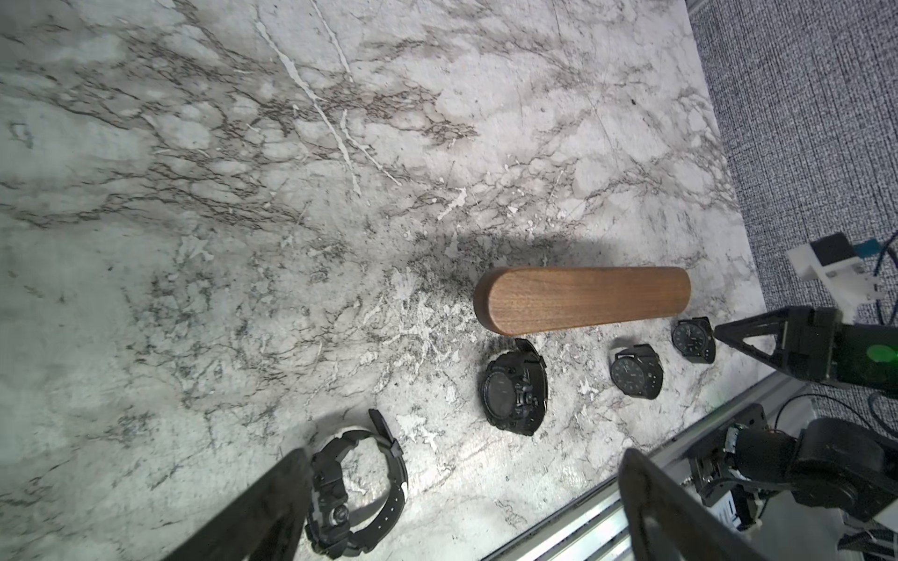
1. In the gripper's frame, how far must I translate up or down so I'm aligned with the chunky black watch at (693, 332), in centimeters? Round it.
down 15 cm
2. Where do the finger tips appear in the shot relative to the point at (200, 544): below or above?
above
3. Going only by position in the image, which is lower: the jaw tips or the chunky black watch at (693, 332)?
the jaw tips
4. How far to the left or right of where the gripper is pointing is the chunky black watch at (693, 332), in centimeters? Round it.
right 31 cm
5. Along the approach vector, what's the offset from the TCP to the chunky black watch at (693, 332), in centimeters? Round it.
28 cm
